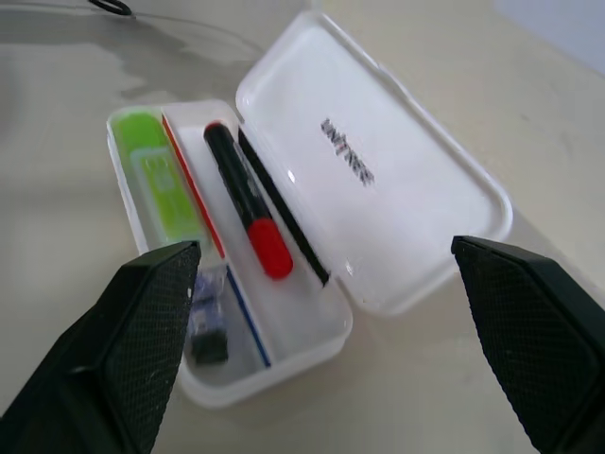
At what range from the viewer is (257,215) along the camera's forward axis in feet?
0.711

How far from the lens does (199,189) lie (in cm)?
25.0

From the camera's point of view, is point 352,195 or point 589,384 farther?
point 352,195

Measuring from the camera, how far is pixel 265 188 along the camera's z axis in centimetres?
25.2

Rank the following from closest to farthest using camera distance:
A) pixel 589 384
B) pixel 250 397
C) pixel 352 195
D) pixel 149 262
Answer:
pixel 589 384 → pixel 149 262 → pixel 250 397 → pixel 352 195

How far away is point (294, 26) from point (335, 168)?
10.7 centimetres

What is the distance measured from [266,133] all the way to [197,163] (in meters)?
0.053

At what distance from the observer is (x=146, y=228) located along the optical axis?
0.206m

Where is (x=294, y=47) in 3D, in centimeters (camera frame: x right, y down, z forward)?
(-0.2, -12.0, 24.9)

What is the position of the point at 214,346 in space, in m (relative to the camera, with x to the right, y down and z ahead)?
(-0.038, 0.056, 0.172)

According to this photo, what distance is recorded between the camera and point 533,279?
70 mm

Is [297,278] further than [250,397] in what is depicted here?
Yes

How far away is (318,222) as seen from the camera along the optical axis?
9.05 inches

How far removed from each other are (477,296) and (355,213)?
124 millimetres

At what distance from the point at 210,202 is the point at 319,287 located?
0.299ft

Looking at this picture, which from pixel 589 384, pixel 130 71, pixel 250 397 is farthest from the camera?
pixel 130 71

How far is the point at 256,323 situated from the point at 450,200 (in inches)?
4.47

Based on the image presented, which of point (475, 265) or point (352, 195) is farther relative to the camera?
point (352, 195)

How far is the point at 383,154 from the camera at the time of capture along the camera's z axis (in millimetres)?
204

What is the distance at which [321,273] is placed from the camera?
0.698 ft

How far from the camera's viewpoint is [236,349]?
183 mm

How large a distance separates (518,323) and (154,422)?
73mm

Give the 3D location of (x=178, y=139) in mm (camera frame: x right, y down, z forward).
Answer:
(-86, -63, 269)
